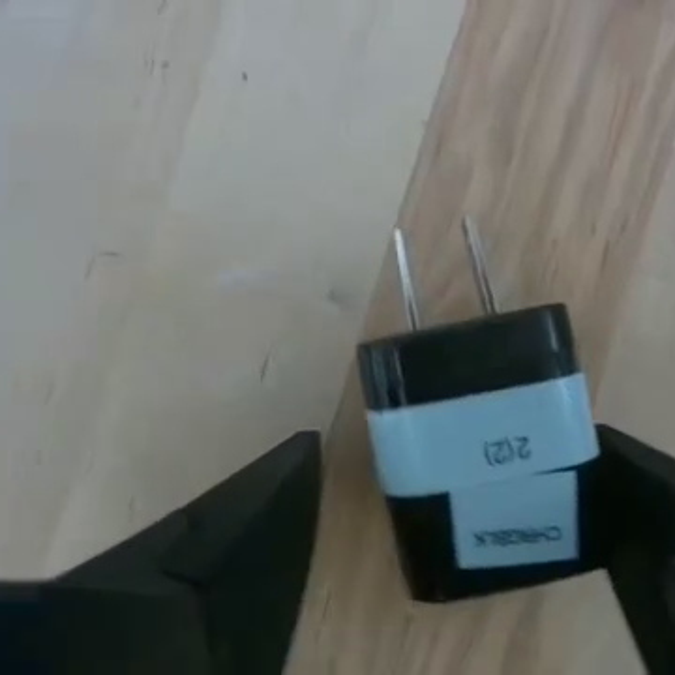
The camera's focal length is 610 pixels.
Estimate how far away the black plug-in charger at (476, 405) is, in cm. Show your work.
True size ~ 3.0 cm
Edge pixels: (370, 427), (585, 384)
Apparent size = sqrt((585 - 370)**2 + (427 - 384)**2) = 219 px
Depth = focal length * true size / apparent size = 610 * 3.0 / 219 = 8.4 cm
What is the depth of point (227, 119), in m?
0.116
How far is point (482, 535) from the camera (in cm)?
8.3
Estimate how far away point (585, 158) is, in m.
0.118
